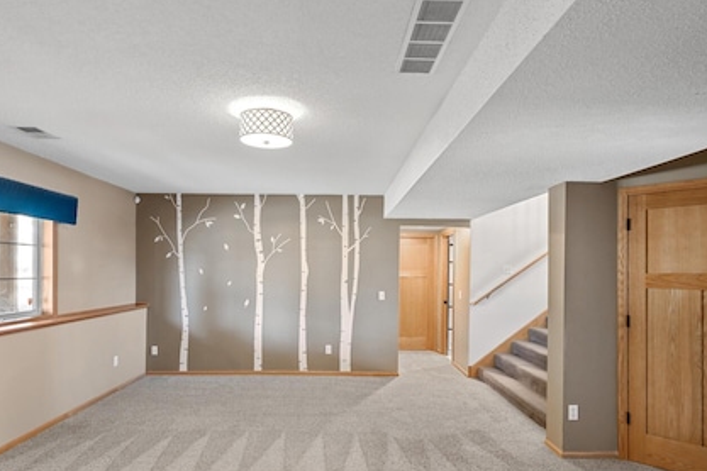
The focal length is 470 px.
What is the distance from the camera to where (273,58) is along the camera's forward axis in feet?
7.11

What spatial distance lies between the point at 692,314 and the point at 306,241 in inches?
165

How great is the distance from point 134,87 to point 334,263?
3.98 m

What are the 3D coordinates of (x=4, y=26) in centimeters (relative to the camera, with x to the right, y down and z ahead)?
(-139, -83, 191)

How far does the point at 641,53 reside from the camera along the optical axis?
60.3 inches

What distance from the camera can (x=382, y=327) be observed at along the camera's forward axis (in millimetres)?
6170

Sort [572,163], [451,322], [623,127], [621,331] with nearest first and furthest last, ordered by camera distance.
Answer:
1. [623,127]
2. [572,163]
3. [621,331]
4. [451,322]

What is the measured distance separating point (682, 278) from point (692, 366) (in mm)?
610

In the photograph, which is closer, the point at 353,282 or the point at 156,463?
the point at 156,463

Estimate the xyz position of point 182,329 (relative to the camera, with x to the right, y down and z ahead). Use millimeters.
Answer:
(-2246, 1245, 6031)

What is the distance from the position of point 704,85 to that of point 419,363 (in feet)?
18.9

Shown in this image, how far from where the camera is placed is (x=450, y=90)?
2.50 metres

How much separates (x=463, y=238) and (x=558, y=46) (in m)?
5.24

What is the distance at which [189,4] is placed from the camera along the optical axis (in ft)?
5.73

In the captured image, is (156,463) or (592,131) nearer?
(592,131)

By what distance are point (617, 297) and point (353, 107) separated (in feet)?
8.16

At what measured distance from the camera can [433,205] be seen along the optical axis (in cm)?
500

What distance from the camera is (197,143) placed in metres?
3.61

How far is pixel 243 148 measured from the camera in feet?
12.3

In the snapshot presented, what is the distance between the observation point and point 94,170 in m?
4.72

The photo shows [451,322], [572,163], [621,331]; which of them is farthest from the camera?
[451,322]

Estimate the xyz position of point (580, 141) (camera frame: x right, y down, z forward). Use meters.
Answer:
(1.17, -0.48, 2.51)
